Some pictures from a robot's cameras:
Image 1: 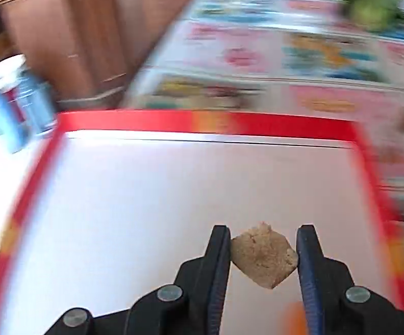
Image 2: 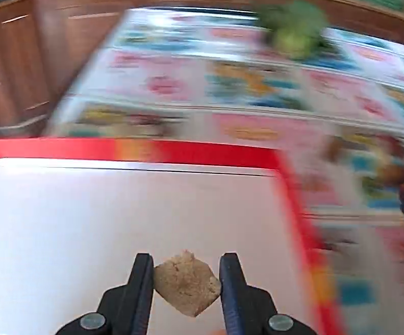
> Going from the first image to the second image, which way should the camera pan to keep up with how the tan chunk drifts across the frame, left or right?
Left
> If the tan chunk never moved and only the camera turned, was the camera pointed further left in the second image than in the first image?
No
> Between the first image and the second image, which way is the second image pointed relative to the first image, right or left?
Right
